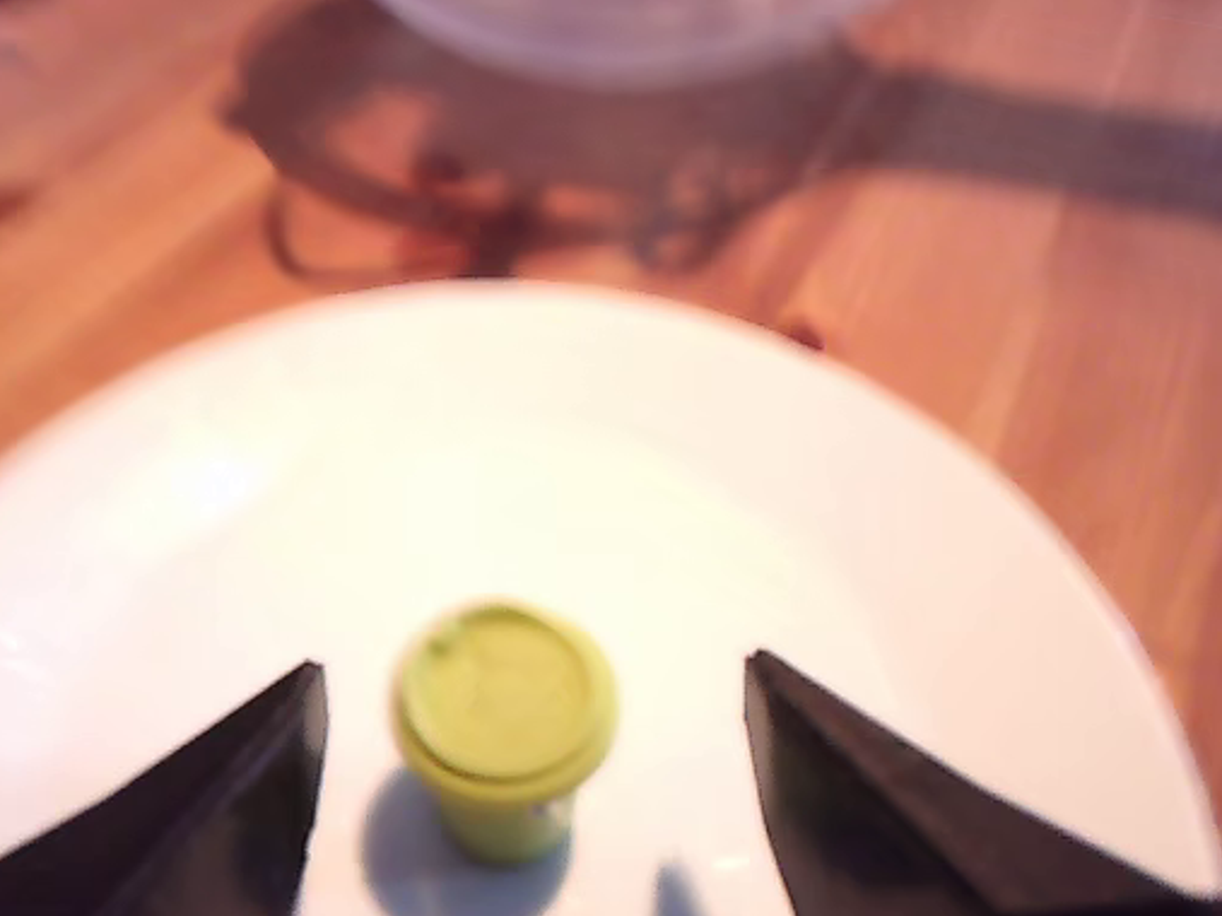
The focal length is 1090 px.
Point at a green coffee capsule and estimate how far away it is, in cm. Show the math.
Position in the image: (502, 724)
Endpoints: (396, 672), (590, 775)
Size in the image = √((590 - 396)² + (775 - 672)²) = 220 px
Actual size ≈ 2.8 cm
Depth = focal length × actual size / size in the image = 1090 × 2.8 / 220 = 13.9 cm
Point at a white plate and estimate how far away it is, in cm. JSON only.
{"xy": [191, 514], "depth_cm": 20.0}
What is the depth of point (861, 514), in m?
0.20
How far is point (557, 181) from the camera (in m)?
0.29
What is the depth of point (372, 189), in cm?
29.3
